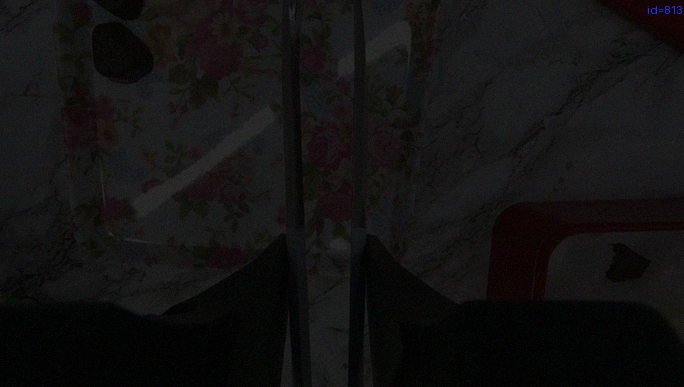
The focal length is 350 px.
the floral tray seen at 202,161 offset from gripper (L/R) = Left 8.5 cm.
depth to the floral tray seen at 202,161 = 22.5 cm.
